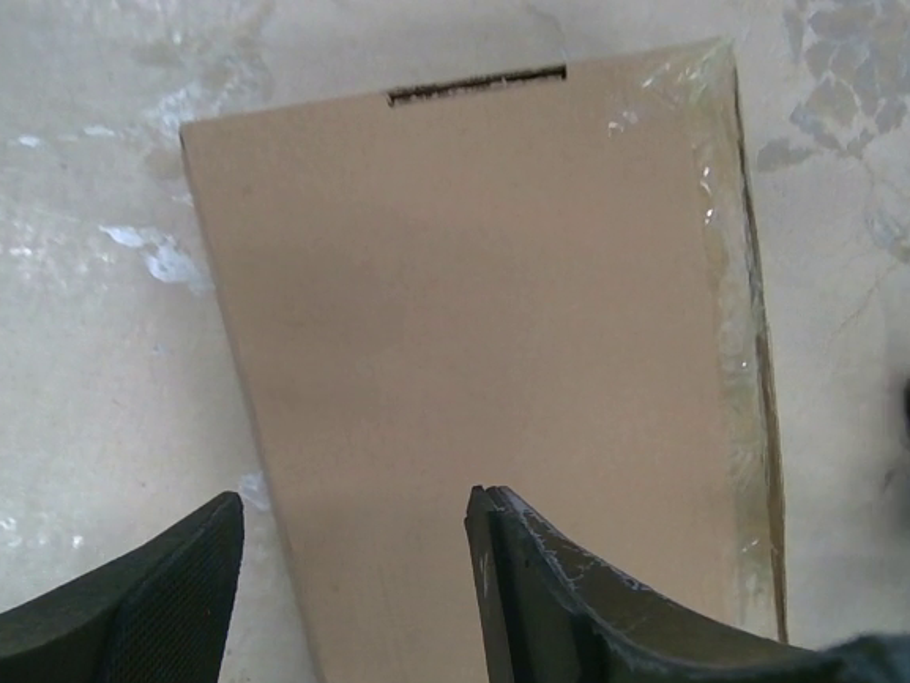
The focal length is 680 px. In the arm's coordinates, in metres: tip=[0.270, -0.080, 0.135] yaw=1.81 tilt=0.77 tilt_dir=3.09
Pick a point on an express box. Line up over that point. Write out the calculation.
Express box: at (481, 363)
Spot straight below the gripper: (319, 440)
Offset right in the image: about 0.052 m
Offset up in the image: about 0.022 m
Image right, in the arm's axes = (cos(yaw), sin(yaw)) = (cos(1.81), sin(1.81)) = (-0.237, 0.972)
Image up, in the arm's axes = (-sin(yaw), cos(yaw)) = (-0.972, -0.237)
Move = offset right * image right + offset up * image up = 0.052 * (-0.237, 0.972) + 0.022 * (-0.972, -0.237) = (-0.034, 0.045) m
Target = tip + move = (0.270, -0.080) + (-0.034, 0.045) = (0.236, -0.035) m
Distance to move = sqrt((-0.034)^2 + 0.045^2) = 0.056 m
Lined up before the move (within 0.02 m)? 0.056 >= 0.02, so no
